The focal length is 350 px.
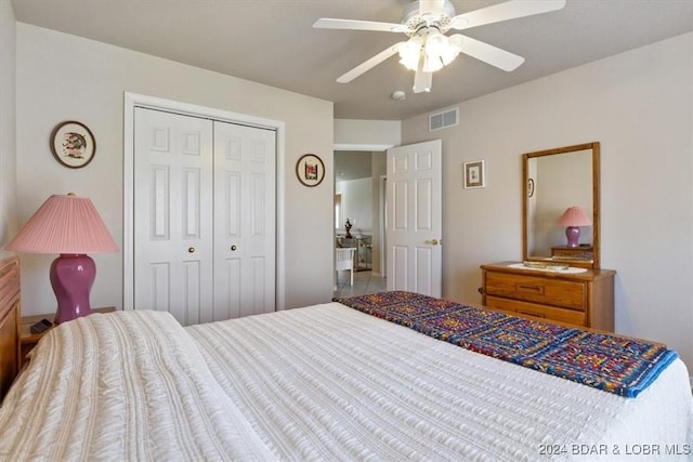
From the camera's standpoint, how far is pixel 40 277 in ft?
7.15

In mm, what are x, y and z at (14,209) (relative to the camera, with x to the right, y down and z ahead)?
(-1918, -125, 1999)

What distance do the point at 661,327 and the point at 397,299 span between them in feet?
6.18

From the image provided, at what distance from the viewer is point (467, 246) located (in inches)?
139

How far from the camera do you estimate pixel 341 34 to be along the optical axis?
86.5 inches

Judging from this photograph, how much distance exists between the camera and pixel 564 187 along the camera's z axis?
2.84 metres

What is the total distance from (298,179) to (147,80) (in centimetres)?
140

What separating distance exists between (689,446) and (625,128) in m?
2.20

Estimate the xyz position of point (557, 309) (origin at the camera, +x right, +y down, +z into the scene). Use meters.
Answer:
(1.49, 0.56, 2.45)

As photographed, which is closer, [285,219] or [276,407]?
[276,407]

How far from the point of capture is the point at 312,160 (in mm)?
3412

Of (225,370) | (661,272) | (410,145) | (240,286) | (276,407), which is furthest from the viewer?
(410,145)

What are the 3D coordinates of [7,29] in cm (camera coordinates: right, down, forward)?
(-176, -104, 179)

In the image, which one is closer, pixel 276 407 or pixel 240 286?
pixel 276 407

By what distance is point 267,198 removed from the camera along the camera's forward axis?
319cm

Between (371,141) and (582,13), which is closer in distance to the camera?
(582,13)

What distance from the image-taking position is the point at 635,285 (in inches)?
97.1

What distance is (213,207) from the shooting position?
2881 millimetres

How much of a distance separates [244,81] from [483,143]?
7.54 ft

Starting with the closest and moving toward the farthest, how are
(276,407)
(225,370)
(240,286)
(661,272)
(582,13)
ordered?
(276,407) < (225,370) < (582,13) < (661,272) < (240,286)

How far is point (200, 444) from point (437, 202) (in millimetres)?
3336

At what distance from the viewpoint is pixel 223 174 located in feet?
9.63

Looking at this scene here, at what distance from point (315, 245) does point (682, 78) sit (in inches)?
118
